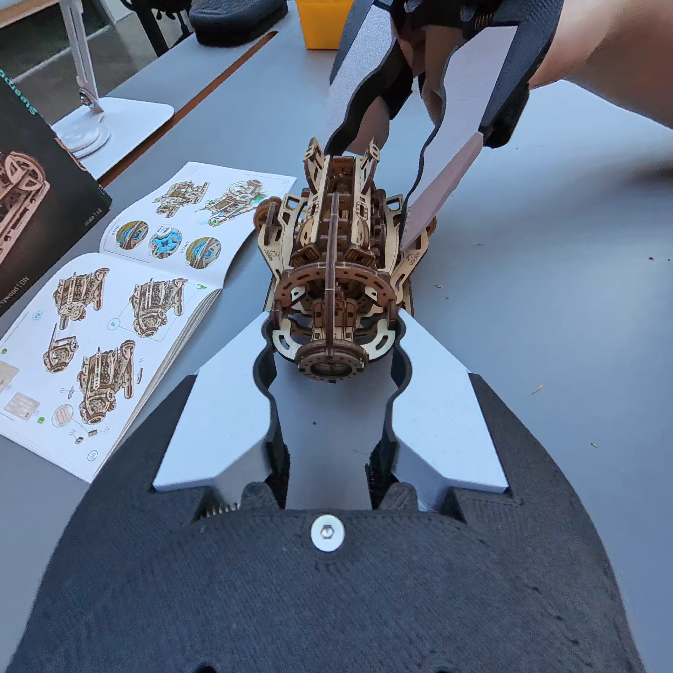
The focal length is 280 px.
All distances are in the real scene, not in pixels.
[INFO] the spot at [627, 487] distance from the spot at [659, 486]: 1.5 centimeters.
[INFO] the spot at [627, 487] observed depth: 14.7 centimeters.
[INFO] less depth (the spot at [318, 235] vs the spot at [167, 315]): The spot at [318, 235].
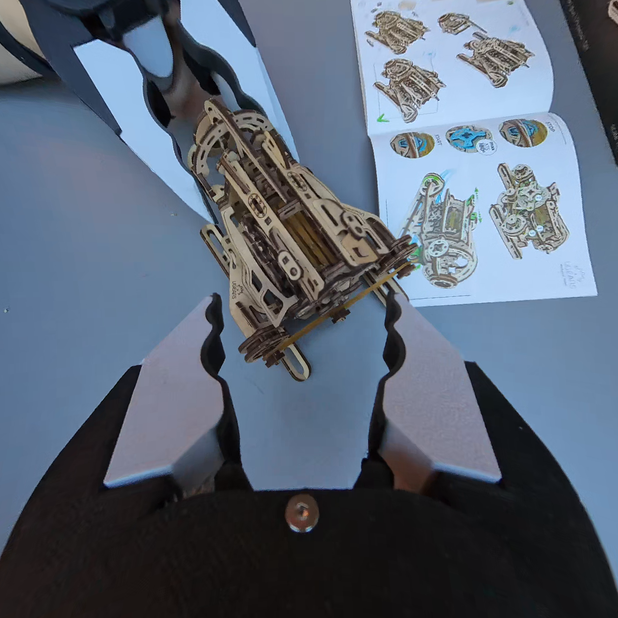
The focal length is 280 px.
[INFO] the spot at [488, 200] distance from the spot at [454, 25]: 16.7 centimeters.
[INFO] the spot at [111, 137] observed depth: 26.3 centimeters.
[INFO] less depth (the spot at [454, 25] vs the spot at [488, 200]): The spot at [488, 200].
